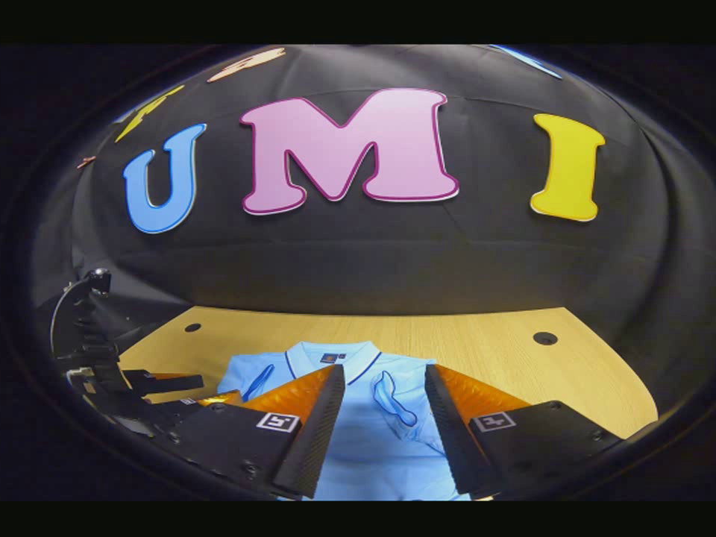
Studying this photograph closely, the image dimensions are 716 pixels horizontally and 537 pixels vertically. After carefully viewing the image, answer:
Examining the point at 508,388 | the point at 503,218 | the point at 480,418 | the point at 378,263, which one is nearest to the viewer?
the point at 480,418

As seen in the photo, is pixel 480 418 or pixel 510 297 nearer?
pixel 480 418

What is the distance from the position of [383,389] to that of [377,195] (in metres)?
0.343

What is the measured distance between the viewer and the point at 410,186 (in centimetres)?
32.4

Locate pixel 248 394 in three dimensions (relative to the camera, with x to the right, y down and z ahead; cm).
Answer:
(-19.4, 22.9, 28.3)

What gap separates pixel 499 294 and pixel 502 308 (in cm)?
6.3

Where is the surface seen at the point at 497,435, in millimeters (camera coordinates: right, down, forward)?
(46, 65, 42)

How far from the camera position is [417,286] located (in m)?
0.462

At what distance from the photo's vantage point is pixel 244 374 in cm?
34.0

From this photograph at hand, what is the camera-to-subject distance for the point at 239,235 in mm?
411

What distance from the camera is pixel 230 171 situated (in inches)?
12.49

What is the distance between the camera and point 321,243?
1.359ft

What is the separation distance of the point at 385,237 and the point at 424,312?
0.242 meters

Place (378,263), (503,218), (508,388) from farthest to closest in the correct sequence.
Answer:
(378,263) > (503,218) > (508,388)

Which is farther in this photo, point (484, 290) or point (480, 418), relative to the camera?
point (484, 290)

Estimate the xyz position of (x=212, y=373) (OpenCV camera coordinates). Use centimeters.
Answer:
(-32.2, 23.7, 34.1)

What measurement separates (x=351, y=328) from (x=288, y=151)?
434 mm

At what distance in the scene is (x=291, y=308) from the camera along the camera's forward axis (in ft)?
1.811

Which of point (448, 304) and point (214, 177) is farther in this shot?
point (448, 304)

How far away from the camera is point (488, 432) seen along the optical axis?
0.151 feet

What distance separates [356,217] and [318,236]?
0.082m

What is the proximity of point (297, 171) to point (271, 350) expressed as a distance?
0.402 metres

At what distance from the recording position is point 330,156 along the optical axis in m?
0.303
